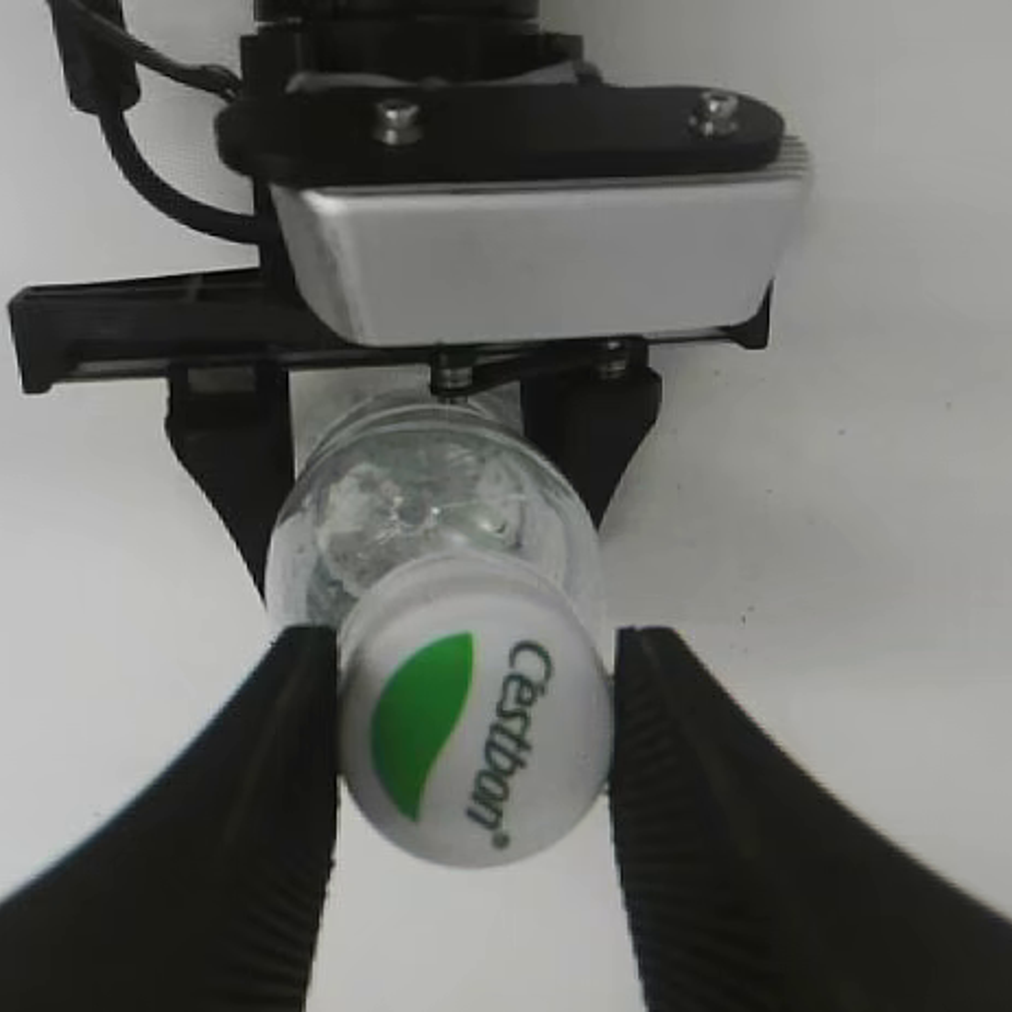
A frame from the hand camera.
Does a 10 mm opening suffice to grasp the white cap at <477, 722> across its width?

nope

